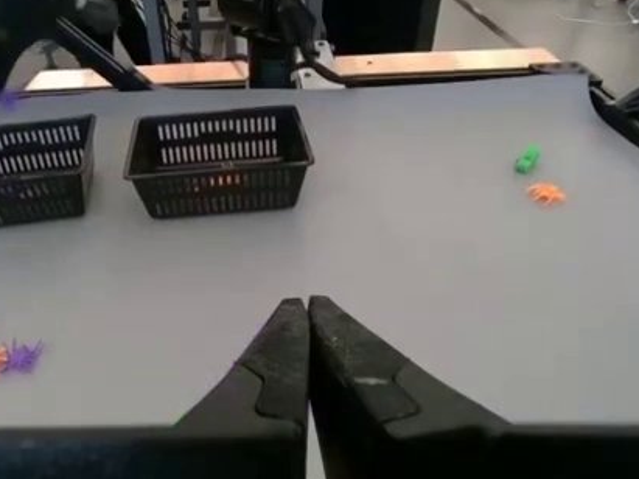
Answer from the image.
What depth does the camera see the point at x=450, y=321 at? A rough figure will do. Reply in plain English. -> I'd say 36 cm.
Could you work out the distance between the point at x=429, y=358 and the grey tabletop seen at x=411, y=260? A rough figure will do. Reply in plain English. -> ~9 cm
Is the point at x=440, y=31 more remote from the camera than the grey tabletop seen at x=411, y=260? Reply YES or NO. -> YES.
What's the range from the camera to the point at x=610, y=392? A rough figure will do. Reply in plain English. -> Somewhere near 32 cm.
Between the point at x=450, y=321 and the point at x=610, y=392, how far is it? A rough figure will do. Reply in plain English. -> Just about 10 cm.
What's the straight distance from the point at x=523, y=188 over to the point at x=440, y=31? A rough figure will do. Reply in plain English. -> 322 cm or so.
